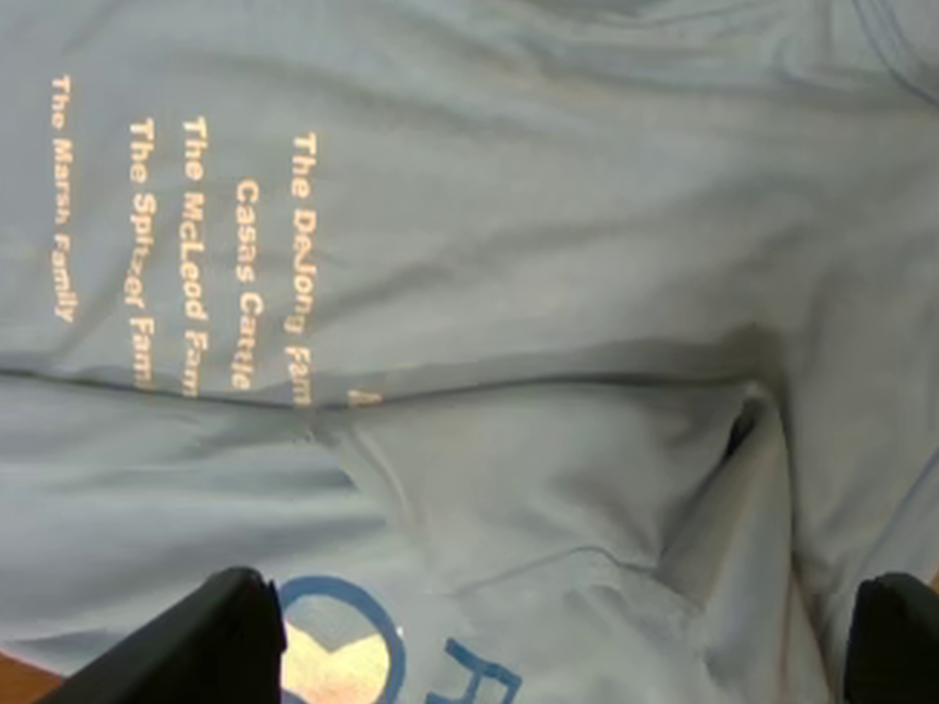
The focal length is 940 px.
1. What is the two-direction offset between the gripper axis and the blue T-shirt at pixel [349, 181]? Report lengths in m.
0.073 meters left and 0.030 meters down
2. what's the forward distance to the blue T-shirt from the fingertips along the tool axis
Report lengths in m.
about 0.226 meters
